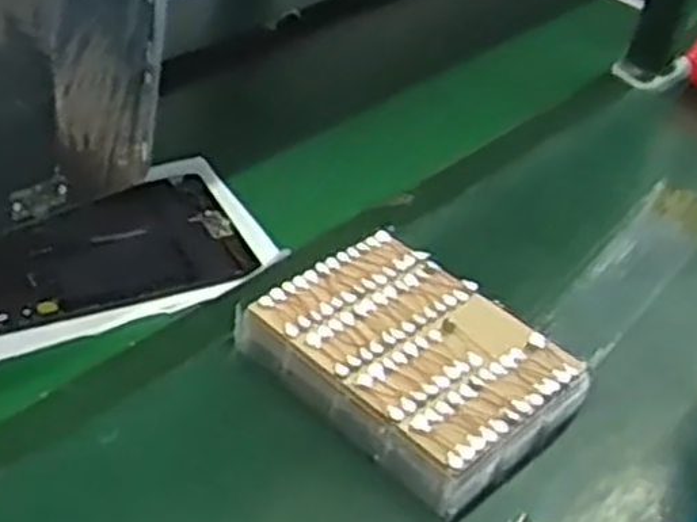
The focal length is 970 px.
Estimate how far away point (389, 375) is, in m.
0.690
